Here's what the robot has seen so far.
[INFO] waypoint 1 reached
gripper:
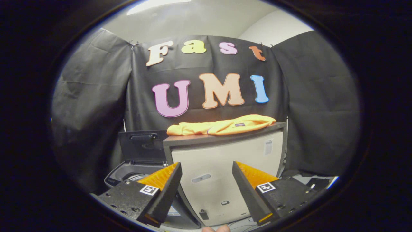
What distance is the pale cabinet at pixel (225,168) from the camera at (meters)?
The pale cabinet at pixel (225,168) sits about 0.252 m away.

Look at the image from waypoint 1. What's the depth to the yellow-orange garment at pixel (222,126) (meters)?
Estimated at 0.263 m.

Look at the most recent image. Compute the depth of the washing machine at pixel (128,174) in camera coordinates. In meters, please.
Roughly 0.415 m.

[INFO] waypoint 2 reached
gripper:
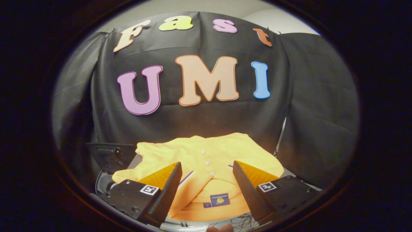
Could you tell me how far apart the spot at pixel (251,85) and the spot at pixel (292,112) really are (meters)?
My estimate is 0.585 m.

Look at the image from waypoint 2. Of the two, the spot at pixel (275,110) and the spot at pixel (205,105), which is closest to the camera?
The spot at pixel (205,105) is in front.

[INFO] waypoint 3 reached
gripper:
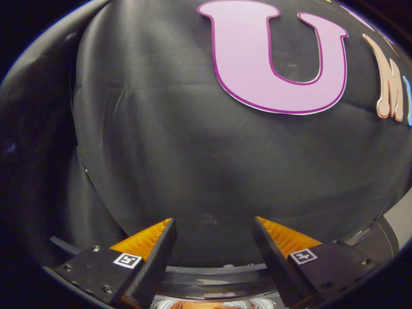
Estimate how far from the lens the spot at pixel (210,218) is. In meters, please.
0.347 m or so.

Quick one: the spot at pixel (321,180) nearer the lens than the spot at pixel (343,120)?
No.

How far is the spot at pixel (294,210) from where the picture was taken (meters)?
Around 0.336 m.

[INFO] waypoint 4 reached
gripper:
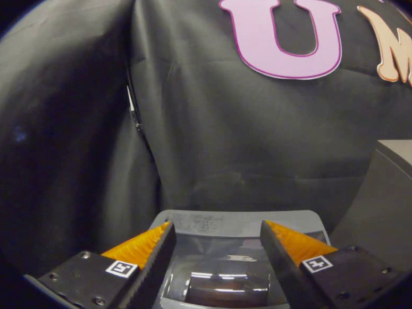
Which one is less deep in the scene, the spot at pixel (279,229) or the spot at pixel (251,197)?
The spot at pixel (279,229) is closer to the camera.

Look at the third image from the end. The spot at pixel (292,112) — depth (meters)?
Close to 0.762 m.

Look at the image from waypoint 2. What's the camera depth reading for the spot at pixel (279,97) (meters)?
Roughly 0.677 m.

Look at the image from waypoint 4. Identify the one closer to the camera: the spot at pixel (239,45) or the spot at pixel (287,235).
the spot at pixel (287,235)

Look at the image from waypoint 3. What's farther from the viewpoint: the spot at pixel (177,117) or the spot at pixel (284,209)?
the spot at pixel (284,209)

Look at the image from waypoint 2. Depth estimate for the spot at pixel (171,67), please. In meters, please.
The camera is 0.448 m from the spot at pixel (171,67).

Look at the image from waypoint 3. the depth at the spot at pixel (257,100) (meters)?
It's roughly 0.237 m from the lens.

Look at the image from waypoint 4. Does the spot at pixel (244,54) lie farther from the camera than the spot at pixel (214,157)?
No.

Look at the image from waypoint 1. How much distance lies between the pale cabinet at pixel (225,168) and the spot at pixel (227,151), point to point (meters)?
0.053 m or so.

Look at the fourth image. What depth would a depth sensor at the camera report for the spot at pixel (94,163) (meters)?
Roughly 0.322 m from the viewpoint.

